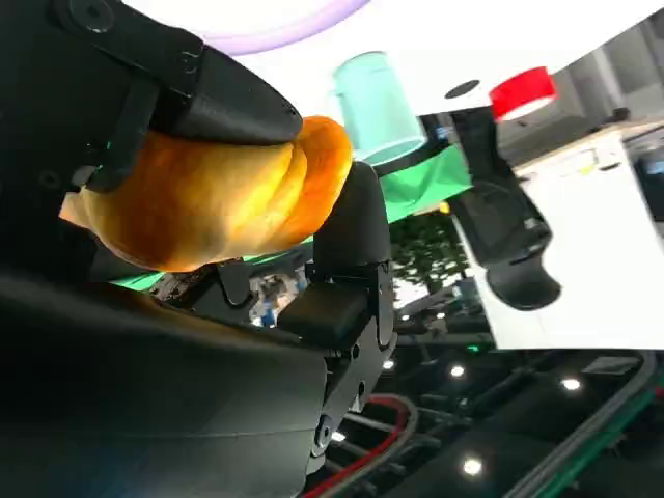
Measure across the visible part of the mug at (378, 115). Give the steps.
Actual size ≈ 11.1 cm
Endpoints: (354, 57), (396, 158)
Size in the image = √((396 − 354)² + (158 − 57)²) = 109 px
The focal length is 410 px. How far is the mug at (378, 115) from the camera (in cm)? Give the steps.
Depth = focal length × actual size / size in the image = 410 × 11.1 / 109 = 41.8 cm
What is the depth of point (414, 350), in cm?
542.1
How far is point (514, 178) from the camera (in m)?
1.48
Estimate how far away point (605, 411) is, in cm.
298.7
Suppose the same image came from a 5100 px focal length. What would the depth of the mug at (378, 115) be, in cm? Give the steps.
Depth = focal length × actual size / size in the image = 5100 × 11.1 / 109 = 519.4 cm
